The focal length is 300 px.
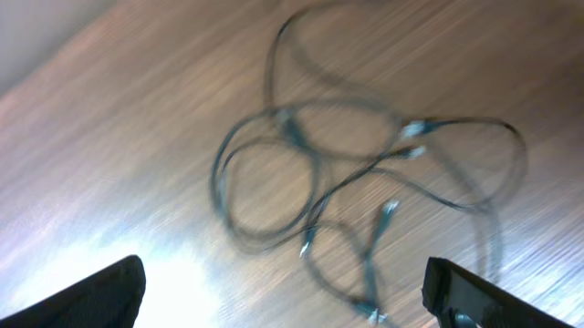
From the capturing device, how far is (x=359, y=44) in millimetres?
329

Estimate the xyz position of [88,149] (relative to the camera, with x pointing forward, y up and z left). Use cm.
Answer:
(35.1, 1.6, 24.0)

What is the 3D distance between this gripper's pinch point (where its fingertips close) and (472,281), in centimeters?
5.1

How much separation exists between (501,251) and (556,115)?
15.2 cm

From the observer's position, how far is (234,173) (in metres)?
0.331

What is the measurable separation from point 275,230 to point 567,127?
32.1cm

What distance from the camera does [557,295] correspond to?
0.289 metres

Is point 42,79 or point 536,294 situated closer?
point 536,294

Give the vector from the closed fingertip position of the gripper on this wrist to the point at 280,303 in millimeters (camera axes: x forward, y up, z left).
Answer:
(220, -115, 9)

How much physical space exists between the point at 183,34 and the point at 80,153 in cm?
18.9

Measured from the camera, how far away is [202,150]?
1.106 ft

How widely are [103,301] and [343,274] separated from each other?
27.2 cm

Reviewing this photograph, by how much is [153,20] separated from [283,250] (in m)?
0.313

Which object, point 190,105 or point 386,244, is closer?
point 386,244

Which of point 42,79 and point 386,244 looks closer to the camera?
point 386,244

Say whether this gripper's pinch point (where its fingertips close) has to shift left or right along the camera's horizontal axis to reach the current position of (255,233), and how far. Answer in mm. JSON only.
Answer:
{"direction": "left", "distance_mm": 36}

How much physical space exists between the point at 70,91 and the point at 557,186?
0.555 m

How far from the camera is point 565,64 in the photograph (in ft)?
1.002

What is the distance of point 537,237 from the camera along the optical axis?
295 mm

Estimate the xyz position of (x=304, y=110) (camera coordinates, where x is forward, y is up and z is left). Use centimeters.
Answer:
(32.9, 5.9, -1.7)

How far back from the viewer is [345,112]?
1.064 feet

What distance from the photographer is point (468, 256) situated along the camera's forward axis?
0.983ft

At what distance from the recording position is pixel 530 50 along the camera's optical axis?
31.0cm

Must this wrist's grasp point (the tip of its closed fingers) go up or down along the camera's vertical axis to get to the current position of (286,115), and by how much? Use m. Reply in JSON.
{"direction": "up", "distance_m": 0.089}

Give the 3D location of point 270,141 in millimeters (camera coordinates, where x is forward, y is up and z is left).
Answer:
(330, 24, 21)
